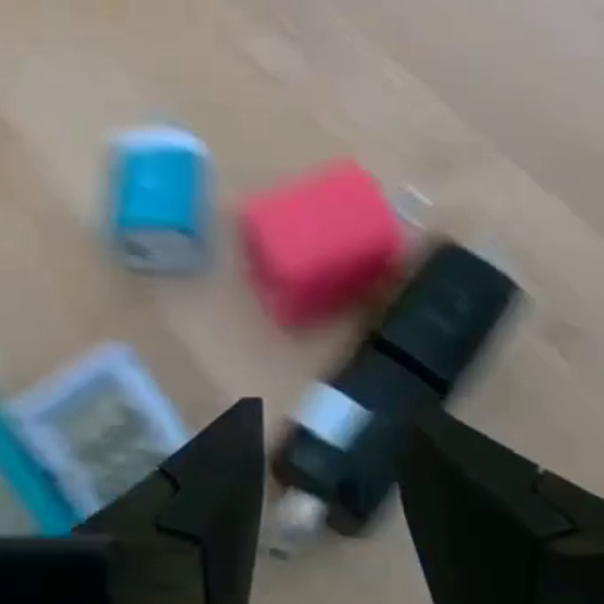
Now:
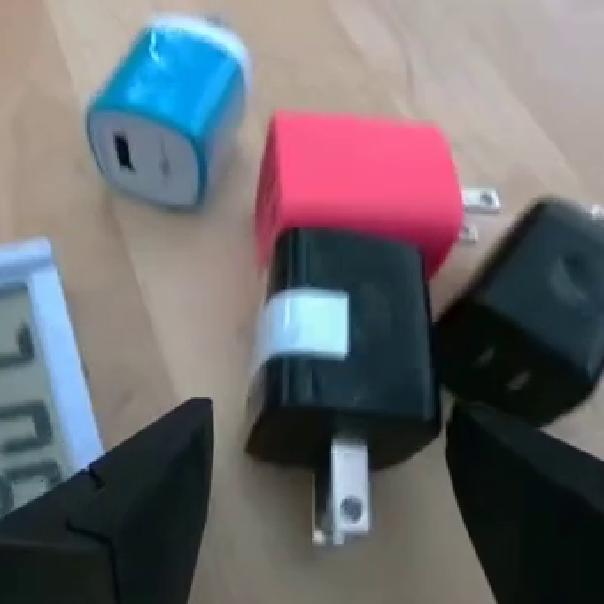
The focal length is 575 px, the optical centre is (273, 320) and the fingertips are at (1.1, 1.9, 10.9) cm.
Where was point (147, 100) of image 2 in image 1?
[149, 214]
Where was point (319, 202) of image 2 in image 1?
[300, 264]
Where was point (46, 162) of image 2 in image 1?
[76, 263]
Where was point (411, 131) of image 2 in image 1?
[342, 178]
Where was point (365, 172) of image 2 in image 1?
[323, 226]
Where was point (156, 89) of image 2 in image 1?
[152, 203]
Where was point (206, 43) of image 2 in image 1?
[174, 151]
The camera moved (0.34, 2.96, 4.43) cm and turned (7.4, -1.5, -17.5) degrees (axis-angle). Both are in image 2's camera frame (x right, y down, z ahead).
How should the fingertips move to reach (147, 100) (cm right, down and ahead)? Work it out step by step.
Match in image 1: (149, 214)
Lens distortion: small
With the camera's turn undone = (149, 214) rotated by (-7.4, 1.5, 17.5) degrees = (192, 259)
Shift in y = 259 - 100 = 159 px
Pixels from centre = 259 - 320 = -61 px
Depth = (focal length * move down - pixels from centre * move ahead) / shift = (575 * 2.96 - (-61) * 4.43) / 159 = (1702 - (-270.23)) / 159 = 1972.23 / 159 = 12.4 cm
Right of the camera = (x - centre x) * depth / focal length = (147 - 273) * 12.4 / 575 = -2.7 cm
Down from the camera = (y - centre y) * depth / focal length = (100 - 320) * 12.4 / 575 = -4.7 cm
Offset = (right, down, depth) - fingertips = (-2.7, -4.7, 12.4) - (1.1, 1.9, 10.9) = (-3.8, -6.6, 1.5) cm
If I closed now, would that point be between the fingertips? no
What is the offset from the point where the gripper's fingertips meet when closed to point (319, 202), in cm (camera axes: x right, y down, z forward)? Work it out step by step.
Match in image 1: (300, 264)
Lens distortion: small
With the camera's turn undone = (300, 264) rotated by (-7.4, 1.5, 17.5) degrees = (319, 350)
Shift in y = 350 - 202 = 148 px
Pixels from centre = 350 - 320 = 30 px
Depth = (focal length * move down - pixels from centre * move ahead) / shift = (575 * 2.96 - 30 * 4.43) / 148 = (1702 - 132.9) / 148 = 1569.1 / 148 = 10.6 cm
Right of the camera = (x - centre x) * depth / focal length = (319 - 273) * 10.6 / 575 = 0.8 cm
Down from the camera = (y - centre y) * depth / focal length = (202 - 320) * 10.6 / 575 = -2.2 cm
Offset = (right, down, depth) - fingertips = (0.8, -2.2, 10.6) - (1.1, 1.9, 10.9) = (-0.3, -4.1, -0.3) cm
If I closed now, would that point be between the fingertips? no
